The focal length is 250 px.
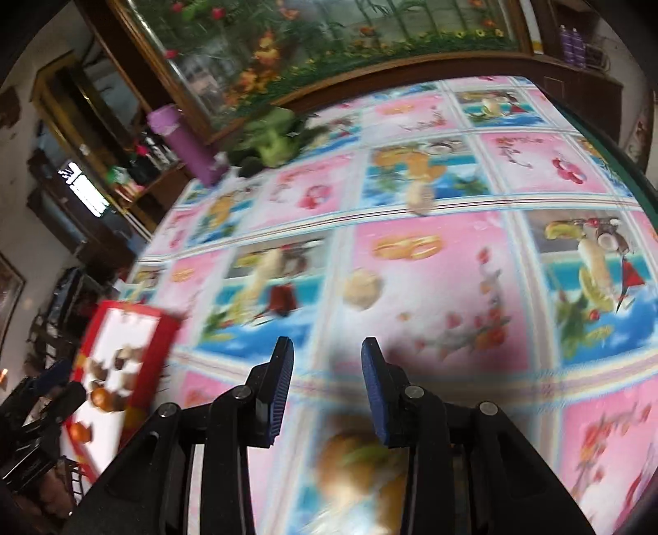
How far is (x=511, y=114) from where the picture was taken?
227 mm

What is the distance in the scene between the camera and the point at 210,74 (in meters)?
0.92

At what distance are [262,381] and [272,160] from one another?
349 mm

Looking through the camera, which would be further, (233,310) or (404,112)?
(404,112)

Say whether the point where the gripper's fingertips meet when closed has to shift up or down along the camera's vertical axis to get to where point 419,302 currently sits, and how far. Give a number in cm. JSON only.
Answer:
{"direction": "up", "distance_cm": 2.1}

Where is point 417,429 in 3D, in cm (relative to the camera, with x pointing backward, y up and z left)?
(-6.1, -4.4, -2.7)

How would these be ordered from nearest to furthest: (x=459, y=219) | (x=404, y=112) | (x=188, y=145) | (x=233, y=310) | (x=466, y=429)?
1. (x=466, y=429)
2. (x=459, y=219)
3. (x=233, y=310)
4. (x=404, y=112)
5. (x=188, y=145)

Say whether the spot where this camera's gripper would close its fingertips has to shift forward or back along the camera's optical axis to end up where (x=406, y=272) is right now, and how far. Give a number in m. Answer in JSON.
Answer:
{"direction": "forward", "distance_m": 0.039}

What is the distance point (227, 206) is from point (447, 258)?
0.33 metres

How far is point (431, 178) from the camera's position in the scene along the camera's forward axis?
0.21 metres

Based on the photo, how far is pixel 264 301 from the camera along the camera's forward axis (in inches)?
8.25

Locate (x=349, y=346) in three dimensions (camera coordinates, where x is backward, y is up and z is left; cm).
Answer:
(-15.5, -4.3, -1.5)

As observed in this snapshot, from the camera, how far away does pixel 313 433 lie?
12.9cm

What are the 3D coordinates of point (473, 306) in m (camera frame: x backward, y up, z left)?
(-0.134, -0.017, -0.089)

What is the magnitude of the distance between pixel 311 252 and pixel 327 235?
2.1 cm

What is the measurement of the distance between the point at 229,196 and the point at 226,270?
190 millimetres

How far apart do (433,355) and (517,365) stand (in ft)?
0.17

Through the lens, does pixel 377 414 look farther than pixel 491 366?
No

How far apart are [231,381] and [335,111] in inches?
18.65

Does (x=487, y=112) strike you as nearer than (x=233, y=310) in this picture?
No

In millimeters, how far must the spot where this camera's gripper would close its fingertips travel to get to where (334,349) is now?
30

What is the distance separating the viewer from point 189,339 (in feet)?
0.73

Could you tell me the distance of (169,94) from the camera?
1.05m

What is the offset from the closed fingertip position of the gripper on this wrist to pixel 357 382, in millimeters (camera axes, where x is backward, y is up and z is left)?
(-9, -25, -18)

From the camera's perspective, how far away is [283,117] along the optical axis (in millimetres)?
328

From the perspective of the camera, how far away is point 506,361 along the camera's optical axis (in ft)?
0.35

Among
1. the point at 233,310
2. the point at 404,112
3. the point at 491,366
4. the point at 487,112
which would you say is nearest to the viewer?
the point at 491,366
